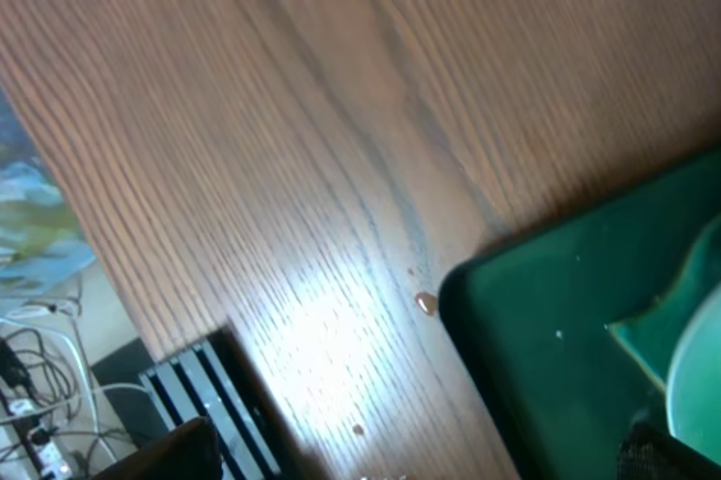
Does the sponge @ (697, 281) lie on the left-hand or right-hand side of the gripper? Right, I think.
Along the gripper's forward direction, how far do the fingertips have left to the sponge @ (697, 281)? Approximately 6.9in.
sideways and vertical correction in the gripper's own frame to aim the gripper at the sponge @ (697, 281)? It's 6.1in right and 2.1in down in the gripper's frame.
